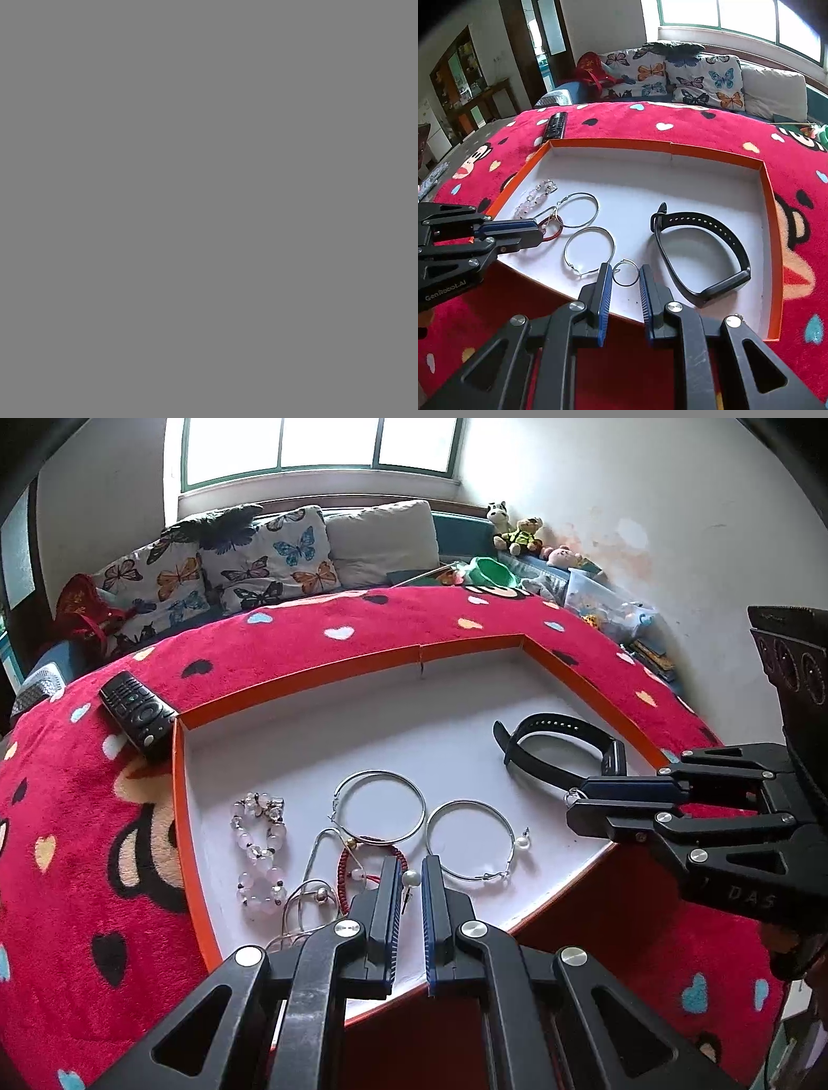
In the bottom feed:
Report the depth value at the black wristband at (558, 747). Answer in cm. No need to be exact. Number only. 22
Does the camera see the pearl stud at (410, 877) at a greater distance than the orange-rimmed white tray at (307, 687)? no
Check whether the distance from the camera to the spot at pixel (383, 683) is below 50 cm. yes
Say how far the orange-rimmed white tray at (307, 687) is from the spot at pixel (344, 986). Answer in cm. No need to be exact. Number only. 19
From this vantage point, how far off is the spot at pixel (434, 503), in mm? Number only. 1723
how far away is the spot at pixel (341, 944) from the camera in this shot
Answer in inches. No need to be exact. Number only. 3
